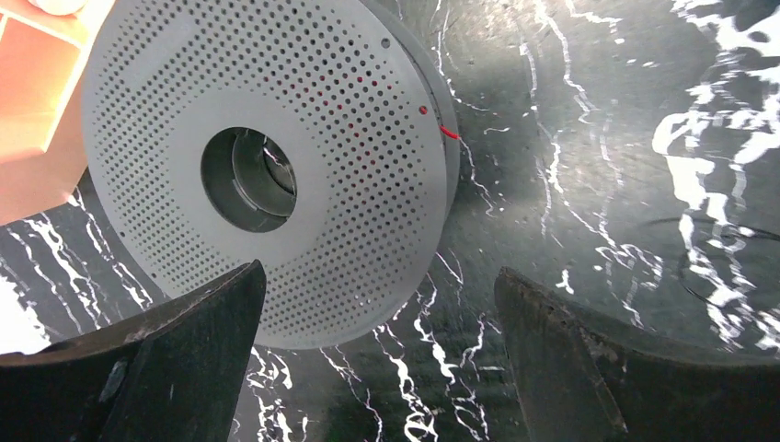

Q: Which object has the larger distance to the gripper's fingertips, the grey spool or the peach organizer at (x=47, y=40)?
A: The peach organizer
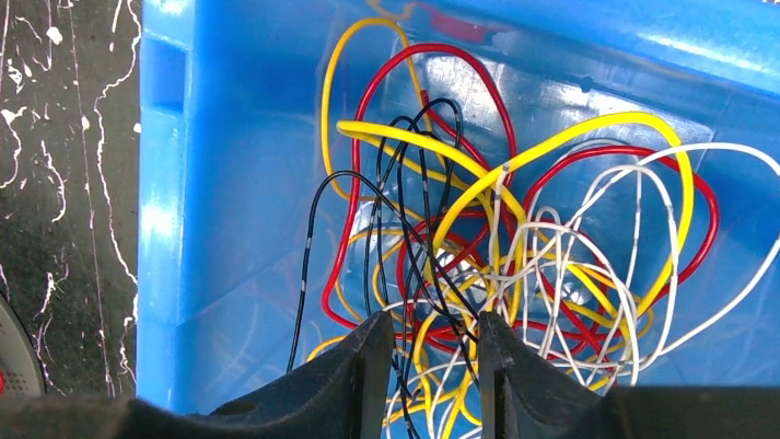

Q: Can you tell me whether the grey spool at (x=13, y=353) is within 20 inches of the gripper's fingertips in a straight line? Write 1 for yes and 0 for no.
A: 1
